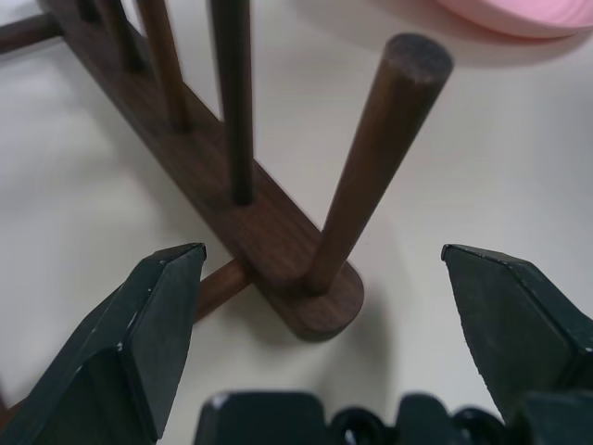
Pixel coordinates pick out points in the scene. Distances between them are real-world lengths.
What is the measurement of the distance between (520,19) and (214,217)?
0.190m

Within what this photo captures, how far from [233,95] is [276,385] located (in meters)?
0.082

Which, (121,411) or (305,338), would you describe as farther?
(305,338)

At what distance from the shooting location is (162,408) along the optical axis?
7.2cm

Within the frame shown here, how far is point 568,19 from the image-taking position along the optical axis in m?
0.197

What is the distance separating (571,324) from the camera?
63 mm

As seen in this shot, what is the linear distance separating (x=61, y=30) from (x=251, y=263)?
14.8 cm

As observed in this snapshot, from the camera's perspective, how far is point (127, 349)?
0.060 metres

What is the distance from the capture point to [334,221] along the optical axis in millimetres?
78

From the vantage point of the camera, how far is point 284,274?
0.112m

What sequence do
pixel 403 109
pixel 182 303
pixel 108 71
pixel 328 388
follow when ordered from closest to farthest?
1. pixel 403 109
2. pixel 182 303
3. pixel 328 388
4. pixel 108 71

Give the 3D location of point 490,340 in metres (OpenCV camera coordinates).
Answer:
(0.044, 0.026, 0.081)

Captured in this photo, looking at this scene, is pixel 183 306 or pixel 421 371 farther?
pixel 421 371

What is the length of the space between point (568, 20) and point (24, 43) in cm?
27.6

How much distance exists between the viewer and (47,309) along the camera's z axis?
0.379 ft

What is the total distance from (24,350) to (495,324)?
0.129 metres

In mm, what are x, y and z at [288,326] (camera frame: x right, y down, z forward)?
(-2, 32, 115)

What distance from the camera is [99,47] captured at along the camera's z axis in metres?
0.155

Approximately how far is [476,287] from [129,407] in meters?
0.078

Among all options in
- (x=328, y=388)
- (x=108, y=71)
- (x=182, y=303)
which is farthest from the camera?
(x=108, y=71)

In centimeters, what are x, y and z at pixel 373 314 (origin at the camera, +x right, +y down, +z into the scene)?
(2.6, 2.9, 12.0)

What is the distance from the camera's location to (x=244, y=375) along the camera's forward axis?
0.360 ft
